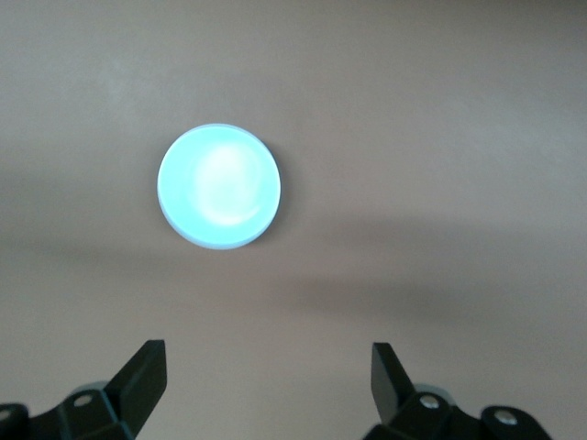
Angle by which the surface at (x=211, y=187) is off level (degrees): 6
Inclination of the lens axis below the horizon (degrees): 80
